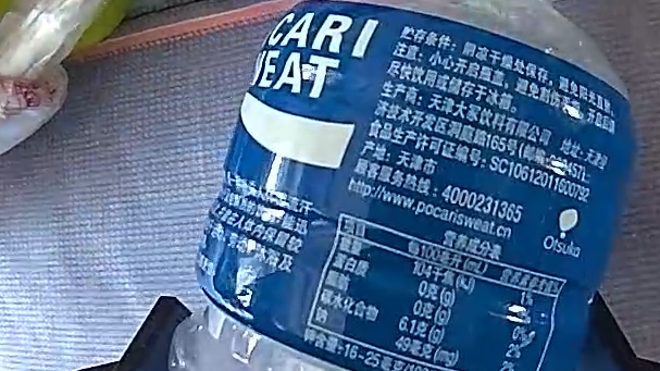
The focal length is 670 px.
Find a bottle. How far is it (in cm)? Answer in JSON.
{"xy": [427, 165], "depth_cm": 8.3}
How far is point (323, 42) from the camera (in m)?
0.089
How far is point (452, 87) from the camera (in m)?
0.084
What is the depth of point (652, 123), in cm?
13.8
